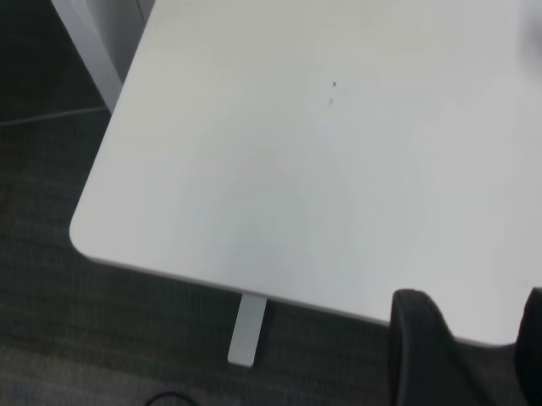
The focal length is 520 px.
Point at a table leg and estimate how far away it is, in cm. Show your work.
Position in the image: (241, 354)
Edge pixels: (234, 328), (259, 333)
Span in the image = sqrt((259 - 234)^2 + (333 - 328)^2) = 25 px
Real span ≈ 6.7 cm
Depth = focal length * real span / span in the image = 520 * 6.7 / 25 = 139.4 cm
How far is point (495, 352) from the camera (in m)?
1.353
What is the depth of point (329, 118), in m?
0.540
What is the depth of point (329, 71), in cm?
56.2
